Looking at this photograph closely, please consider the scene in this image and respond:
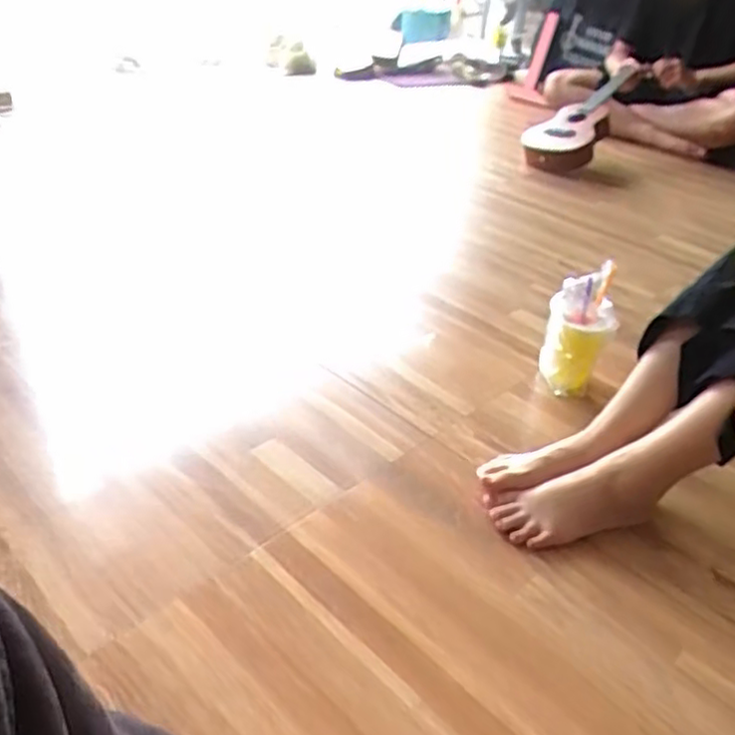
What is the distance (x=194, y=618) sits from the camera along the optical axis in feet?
2.471

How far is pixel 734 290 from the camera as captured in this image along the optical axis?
802 mm

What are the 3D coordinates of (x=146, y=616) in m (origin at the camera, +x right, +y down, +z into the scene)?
(-0.234, 0.265, 0.747)

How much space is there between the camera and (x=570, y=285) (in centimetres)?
102.7

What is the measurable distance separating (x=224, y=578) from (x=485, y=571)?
300mm

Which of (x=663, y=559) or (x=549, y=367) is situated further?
(x=549, y=367)

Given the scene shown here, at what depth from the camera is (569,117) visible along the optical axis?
1894 millimetres

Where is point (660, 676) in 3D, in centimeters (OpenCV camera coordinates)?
(30.0, 31.7, 72.1)

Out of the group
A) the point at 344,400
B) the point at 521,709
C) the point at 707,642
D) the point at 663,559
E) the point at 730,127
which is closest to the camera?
the point at 521,709

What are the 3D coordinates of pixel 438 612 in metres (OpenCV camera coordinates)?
(0.079, 0.271, 0.778)

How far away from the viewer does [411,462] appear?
96.0 cm

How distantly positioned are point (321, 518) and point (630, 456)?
1.268 ft

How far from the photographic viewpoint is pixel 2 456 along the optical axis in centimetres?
91.9

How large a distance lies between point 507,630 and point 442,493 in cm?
20.1

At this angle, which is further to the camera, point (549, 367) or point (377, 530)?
point (549, 367)

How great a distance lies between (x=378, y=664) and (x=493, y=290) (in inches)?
36.97

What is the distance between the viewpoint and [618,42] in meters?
2.167

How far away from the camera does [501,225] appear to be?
158.7 centimetres

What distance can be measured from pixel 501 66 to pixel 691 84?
890mm

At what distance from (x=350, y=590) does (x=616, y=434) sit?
1.247ft

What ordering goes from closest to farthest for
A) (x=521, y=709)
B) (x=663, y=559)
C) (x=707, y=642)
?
(x=521, y=709)
(x=707, y=642)
(x=663, y=559)

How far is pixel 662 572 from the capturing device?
32.30 inches

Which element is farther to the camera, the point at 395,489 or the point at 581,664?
the point at 395,489
